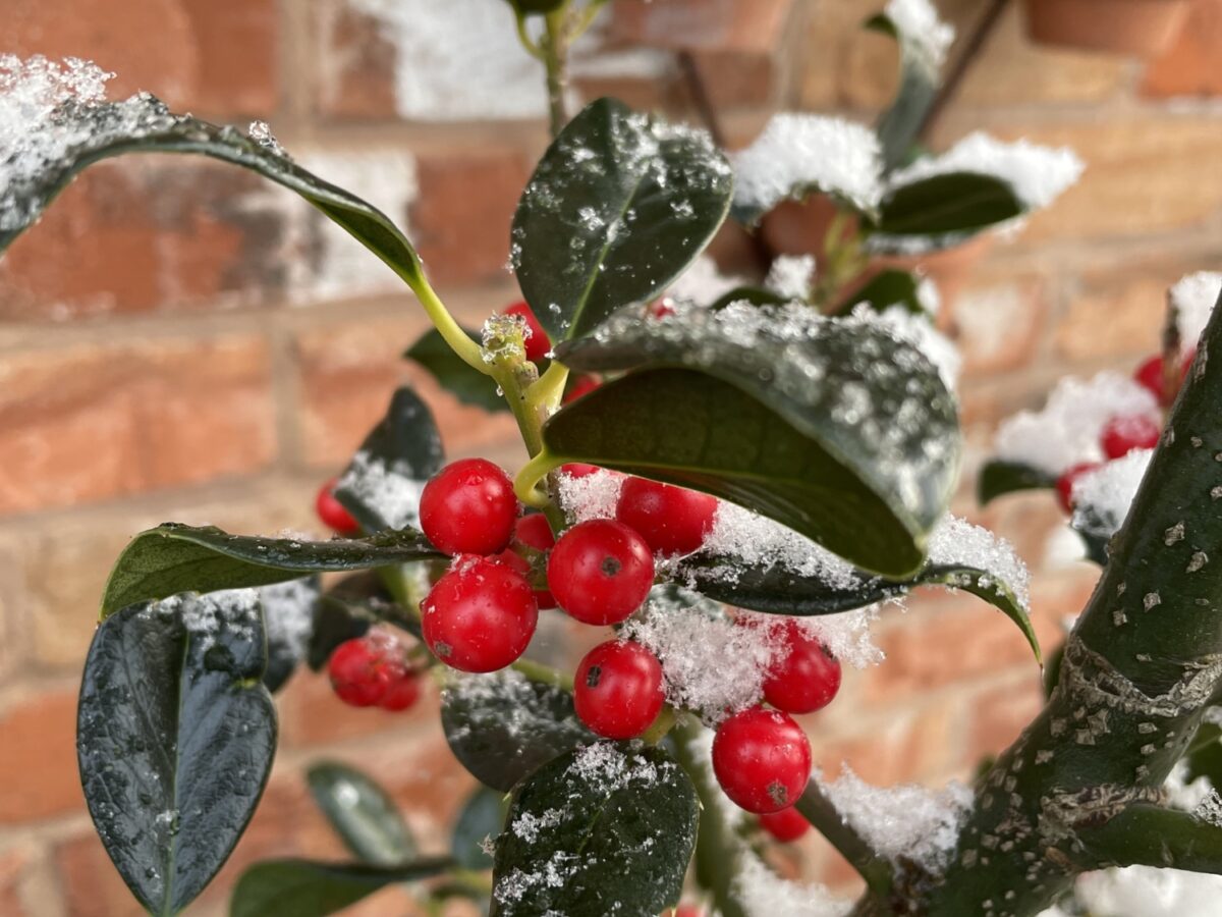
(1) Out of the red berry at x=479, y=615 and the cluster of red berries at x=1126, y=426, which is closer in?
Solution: the red berry
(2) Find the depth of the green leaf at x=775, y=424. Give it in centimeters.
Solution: 12.9 cm
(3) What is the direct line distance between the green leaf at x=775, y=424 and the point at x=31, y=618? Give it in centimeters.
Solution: 21.6 cm
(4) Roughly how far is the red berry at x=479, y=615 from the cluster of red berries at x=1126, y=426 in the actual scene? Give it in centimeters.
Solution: 10.0 cm
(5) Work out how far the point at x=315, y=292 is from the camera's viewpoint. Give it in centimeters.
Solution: 31.1 cm
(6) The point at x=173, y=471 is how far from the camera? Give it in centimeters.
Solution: 31.1 cm
